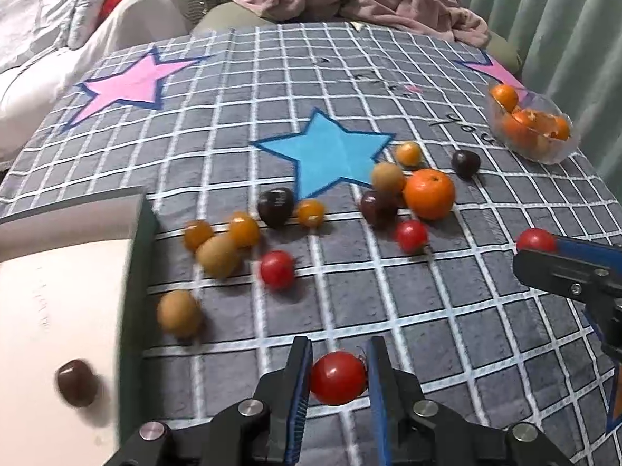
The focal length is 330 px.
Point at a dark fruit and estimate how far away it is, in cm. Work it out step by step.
Pixel: (276, 205)
Opposite edges: (276, 188), (276, 227)
Apparent span = 227 - 188 = 39 px
Physical span ≈ 2.6 cm
Distance from the camera = focal length · physical span / apparent span = 330 · 2.6 / 39 = 22.0 cm
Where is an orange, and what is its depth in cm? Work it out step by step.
Pixel: (431, 191)
Opposite edges: (405, 187), (453, 201)
Apparent span = √((453 - 405)² + (201 - 187)²) = 50 px
Physical span ≈ 3.6 cm
Distance from the camera = focal length · physical span / apparent span = 330 · 3.6 / 50 = 23.8 cm
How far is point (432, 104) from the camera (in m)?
0.34
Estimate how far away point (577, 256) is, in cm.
13.3
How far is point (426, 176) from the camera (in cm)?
22.5
